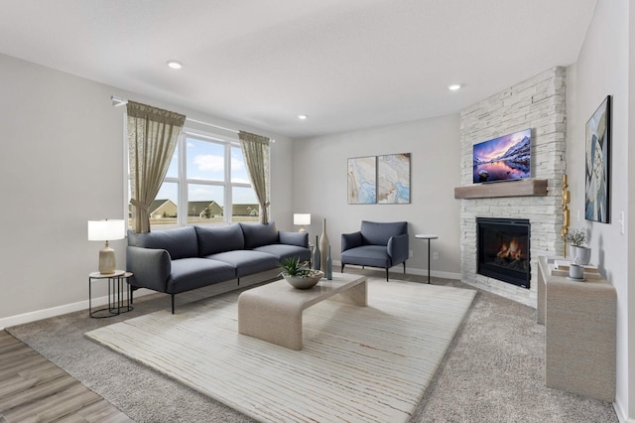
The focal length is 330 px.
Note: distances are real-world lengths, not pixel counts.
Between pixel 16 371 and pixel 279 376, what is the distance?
1859 millimetres

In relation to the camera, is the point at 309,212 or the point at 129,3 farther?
the point at 309,212

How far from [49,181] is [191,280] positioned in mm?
1806

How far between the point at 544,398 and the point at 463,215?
3.22 metres

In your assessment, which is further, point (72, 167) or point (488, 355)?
point (72, 167)

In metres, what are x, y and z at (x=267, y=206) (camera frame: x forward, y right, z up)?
(6.13, -0.93, 0.10)

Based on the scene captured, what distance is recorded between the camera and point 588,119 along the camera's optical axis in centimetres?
274

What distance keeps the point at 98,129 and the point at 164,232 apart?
1.41 metres

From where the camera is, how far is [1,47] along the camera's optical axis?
2.99 meters

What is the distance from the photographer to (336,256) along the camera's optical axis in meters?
6.50

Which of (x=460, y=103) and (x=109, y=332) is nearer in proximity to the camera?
(x=109, y=332)

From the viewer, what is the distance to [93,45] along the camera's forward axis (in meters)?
2.94

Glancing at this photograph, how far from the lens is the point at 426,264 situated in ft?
17.9

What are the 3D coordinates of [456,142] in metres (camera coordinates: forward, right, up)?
(5.15, 2.18, 1.08)

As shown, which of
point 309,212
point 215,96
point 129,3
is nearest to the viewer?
point 129,3

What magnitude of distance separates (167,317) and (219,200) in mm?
2439

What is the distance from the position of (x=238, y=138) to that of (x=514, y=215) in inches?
170

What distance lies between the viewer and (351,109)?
4934 mm

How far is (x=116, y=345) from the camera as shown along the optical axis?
106 inches

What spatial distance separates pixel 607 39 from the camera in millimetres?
2150

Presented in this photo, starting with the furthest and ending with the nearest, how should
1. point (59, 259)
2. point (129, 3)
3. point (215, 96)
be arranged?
1. point (215, 96)
2. point (59, 259)
3. point (129, 3)

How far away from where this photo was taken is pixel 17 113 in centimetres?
323

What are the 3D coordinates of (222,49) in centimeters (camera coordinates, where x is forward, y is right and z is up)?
(303, -87, 150)
